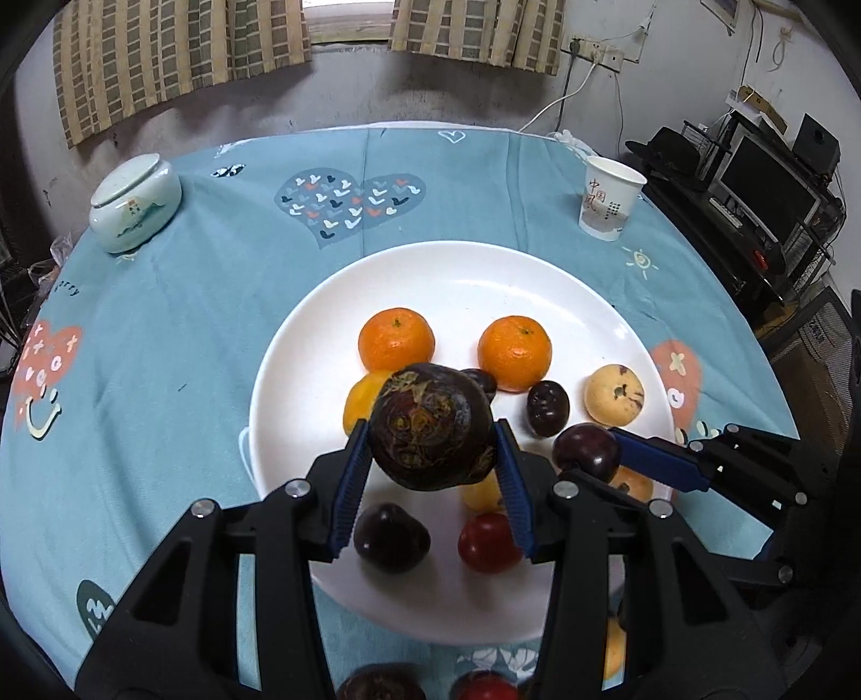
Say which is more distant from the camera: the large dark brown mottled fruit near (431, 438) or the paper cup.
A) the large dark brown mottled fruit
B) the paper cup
B
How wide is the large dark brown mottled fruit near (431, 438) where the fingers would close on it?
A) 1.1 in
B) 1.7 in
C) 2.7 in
B
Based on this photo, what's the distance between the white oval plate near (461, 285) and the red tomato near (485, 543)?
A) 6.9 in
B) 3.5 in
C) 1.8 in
A
